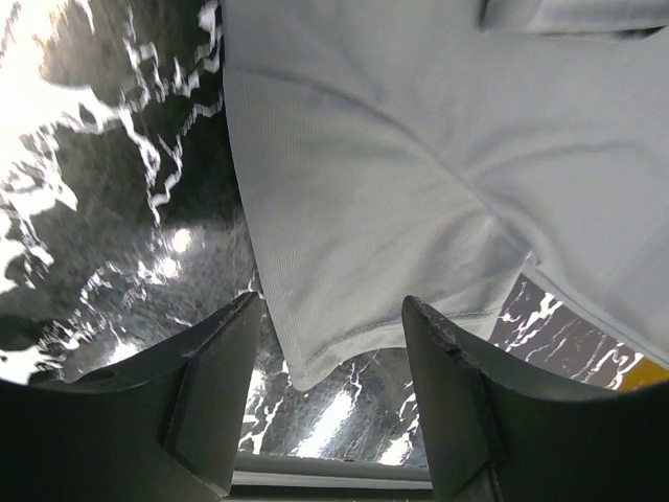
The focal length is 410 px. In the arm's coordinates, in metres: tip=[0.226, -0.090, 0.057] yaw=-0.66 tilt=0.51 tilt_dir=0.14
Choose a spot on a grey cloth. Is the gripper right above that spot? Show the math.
Grey cloth: at (431, 157)
Going straight down, the gripper lands at: (293, 246)
Offset right in the picture: about 0.069 m
Offset up in the picture: about 0.036 m
Picture right, in the arm's axes = (cos(yaw), sin(yaw)) = (cos(-0.66), sin(-0.66)) = (0.790, -0.613)
Picture up, in the arm's axes = (-sin(yaw), cos(yaw)) = (0.613, 0.790)
Move = offset right * picture right + offset up * picture up = 0.069 * (0.790, -0.613) + 0.036 * (0.613, 0.790) = (0.077, -0.014) m
Target = tip + move = (0.226, -0.090) + (0.077, -0.014) = (0.303, -0.104) m
Length of the move = sqrt(0.077^2 + (-0.014)^2) = 0.078 m
Lined up (within 0.02 m)? 0.078 >= 0.02, so no
